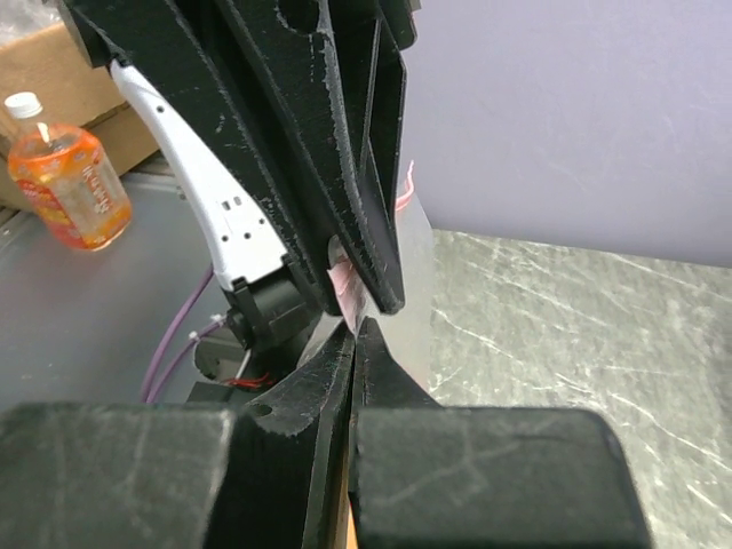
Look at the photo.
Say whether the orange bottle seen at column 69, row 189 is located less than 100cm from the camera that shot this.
yes
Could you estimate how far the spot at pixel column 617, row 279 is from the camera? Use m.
Close to 0.591m.
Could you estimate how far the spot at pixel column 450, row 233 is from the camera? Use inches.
Approximately 25.9in.
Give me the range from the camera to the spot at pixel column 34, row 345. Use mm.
Approximately 526mm.
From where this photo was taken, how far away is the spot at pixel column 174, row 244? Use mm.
It's roughly 640mm from the lens.
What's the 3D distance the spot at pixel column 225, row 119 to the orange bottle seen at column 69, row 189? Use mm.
Around 587mm.
